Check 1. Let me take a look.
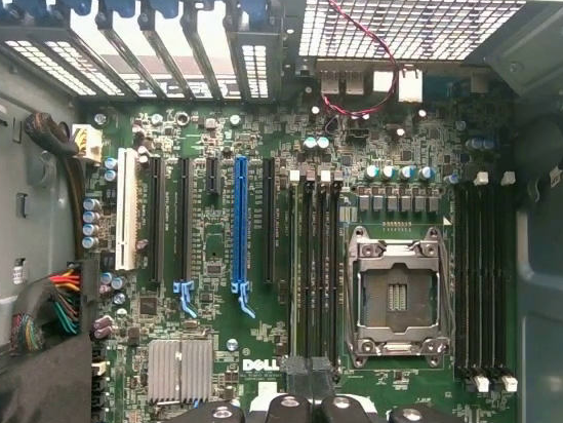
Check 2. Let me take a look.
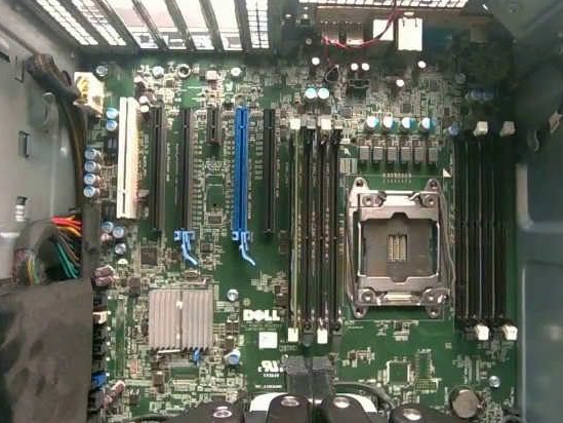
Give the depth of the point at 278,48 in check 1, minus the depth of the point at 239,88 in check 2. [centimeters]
-9.3cm.
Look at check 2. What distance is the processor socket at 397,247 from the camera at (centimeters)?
30.1cm.
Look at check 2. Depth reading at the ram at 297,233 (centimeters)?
29.8cm.
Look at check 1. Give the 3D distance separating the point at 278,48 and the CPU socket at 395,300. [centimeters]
19.5cm.
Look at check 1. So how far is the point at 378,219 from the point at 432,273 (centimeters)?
5.7cm.
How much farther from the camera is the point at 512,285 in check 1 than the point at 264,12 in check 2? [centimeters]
5.5cm.
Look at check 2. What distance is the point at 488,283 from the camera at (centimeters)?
29.9cm.
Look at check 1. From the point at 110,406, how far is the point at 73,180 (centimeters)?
16.7cm.
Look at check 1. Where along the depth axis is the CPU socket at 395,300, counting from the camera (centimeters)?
29.9cm.
